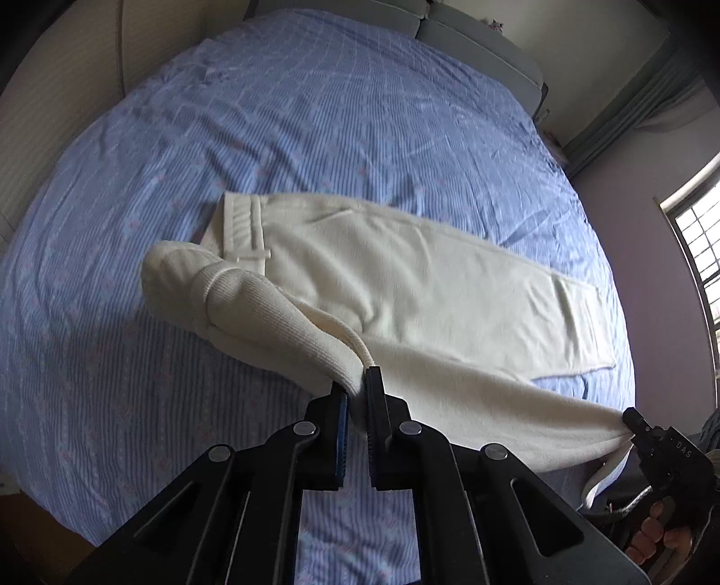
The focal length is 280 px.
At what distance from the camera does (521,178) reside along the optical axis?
62.2 centimetres

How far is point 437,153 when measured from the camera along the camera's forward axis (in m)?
0.485

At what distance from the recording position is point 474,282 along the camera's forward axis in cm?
37.7

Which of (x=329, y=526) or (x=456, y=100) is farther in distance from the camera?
(x=456, y=100)

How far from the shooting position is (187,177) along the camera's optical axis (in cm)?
29.9

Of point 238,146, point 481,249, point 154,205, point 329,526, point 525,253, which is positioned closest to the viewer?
point 329,526

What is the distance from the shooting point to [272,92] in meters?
0.420

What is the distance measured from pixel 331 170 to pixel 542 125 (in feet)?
7.201

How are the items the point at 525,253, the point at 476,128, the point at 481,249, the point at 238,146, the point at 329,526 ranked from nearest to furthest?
the point at 329,526 < the point at 238,146 < the point at 481,249 < the point at 525,253 < the point at 476,128

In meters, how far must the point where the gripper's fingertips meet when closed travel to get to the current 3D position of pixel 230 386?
0.166

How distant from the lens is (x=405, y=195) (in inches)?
15.87

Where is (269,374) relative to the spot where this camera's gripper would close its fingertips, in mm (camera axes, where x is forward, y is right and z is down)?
(123, -84, 32)

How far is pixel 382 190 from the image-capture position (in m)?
0.394

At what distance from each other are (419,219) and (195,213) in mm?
307

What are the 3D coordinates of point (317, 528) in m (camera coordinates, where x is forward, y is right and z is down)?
(0.213, -0.039, 0.230)

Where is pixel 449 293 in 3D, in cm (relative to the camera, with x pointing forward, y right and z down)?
(35.1, 12.4, -1.6)

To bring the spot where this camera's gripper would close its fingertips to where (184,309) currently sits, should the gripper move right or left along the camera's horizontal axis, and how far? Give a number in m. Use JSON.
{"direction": "left", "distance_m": 0.102}

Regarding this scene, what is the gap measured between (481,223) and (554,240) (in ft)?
0.971

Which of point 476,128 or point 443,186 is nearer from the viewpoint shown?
point 443,186

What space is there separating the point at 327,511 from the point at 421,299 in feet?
0.865

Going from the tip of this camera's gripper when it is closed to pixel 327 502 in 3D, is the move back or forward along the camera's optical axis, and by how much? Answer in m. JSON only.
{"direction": "forward", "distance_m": 0.097}

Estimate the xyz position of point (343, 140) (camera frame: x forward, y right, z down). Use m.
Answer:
(0.406, -0.022, -0.276)

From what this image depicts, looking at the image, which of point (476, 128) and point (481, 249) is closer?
point (481, 249)

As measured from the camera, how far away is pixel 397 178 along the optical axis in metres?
0.412

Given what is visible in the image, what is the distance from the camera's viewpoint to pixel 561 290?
0.476 meters

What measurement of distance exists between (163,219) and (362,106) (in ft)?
1.498

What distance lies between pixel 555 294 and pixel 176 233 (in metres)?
0.655
